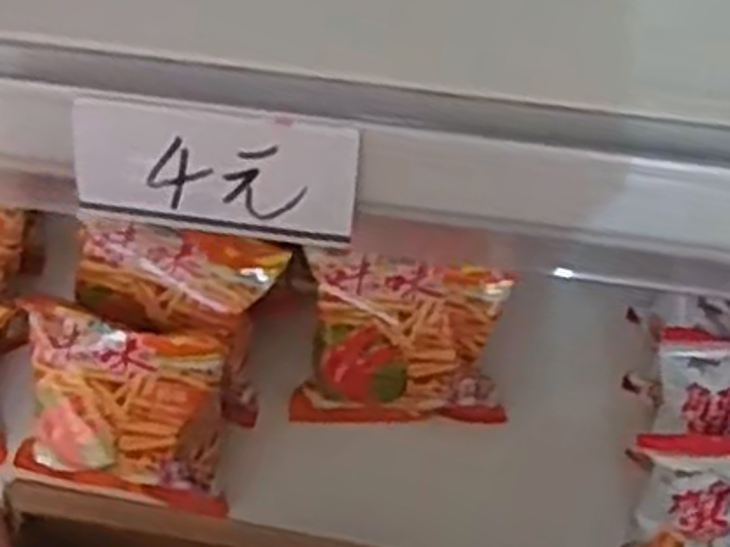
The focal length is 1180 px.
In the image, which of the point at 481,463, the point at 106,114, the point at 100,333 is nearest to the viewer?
the point at 106,114

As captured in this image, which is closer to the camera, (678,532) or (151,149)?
(151,149)

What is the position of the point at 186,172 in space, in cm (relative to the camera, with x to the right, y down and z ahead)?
(-4.8, -2.7, 32.0)

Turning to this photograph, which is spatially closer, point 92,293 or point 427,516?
point 92,293

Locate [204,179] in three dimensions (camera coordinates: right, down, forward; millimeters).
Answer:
(-44, -26, 321)

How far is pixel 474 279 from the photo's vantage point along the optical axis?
740mm

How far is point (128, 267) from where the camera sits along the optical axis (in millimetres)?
734

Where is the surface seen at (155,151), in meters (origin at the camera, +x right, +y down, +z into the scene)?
(-0.057, -0.033, 0.318)

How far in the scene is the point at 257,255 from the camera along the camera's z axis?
28.88 inches

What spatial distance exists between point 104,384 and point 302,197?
1.400ft

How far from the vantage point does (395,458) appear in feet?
3.00

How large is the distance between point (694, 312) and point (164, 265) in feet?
1.09

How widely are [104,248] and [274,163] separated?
0.44 metres

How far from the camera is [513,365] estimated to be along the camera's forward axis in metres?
0.88

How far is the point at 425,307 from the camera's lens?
2.413 feet

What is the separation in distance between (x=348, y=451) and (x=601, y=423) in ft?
0.64

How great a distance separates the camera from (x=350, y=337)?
75.6 centimetres

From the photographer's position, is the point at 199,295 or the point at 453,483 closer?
the point at 199,295

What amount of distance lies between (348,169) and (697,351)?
0.45m

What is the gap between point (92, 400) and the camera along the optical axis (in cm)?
73.2

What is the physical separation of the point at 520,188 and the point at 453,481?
24.81 inches

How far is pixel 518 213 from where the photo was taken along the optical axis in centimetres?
31.8

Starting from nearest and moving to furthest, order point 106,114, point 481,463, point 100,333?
1. point 106,114
2. point 100,333
3. point 481,463
